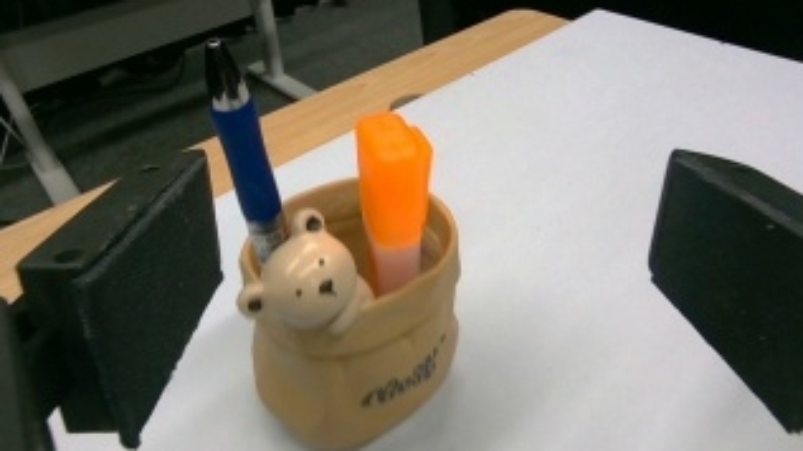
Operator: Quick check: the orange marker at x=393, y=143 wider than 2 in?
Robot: Nope.
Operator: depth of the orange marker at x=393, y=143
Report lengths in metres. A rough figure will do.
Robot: 0.16 m.
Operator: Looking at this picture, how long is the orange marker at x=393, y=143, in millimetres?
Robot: 57 mm.
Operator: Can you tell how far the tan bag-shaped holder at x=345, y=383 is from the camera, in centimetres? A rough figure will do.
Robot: 19 cm.
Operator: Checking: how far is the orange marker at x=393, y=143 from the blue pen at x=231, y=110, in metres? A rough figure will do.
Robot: 0.05 m.
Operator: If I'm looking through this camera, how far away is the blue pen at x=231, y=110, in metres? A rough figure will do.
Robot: 0.14 m.
